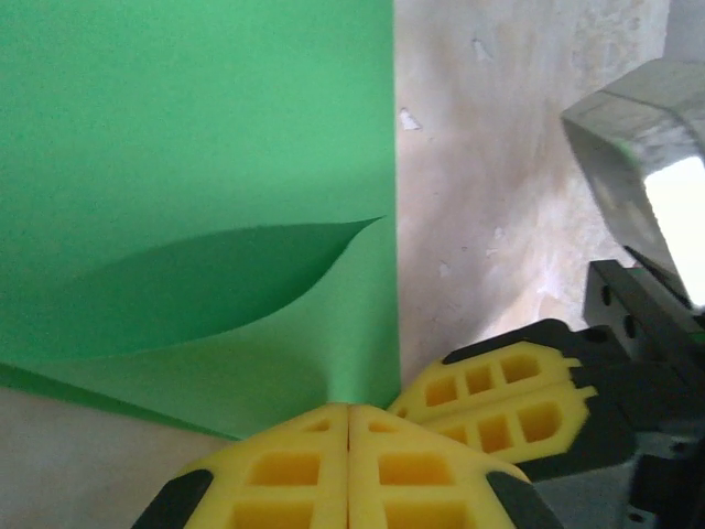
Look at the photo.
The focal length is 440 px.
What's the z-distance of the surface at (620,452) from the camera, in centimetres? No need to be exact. 9 centimetres
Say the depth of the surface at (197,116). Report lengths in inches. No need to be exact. 3 inches
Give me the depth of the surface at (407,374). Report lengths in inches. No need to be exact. 6 inches
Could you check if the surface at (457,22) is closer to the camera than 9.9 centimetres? no
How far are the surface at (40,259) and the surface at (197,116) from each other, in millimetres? 35 millimetres
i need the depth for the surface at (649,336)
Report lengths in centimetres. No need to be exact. 11 centimetres
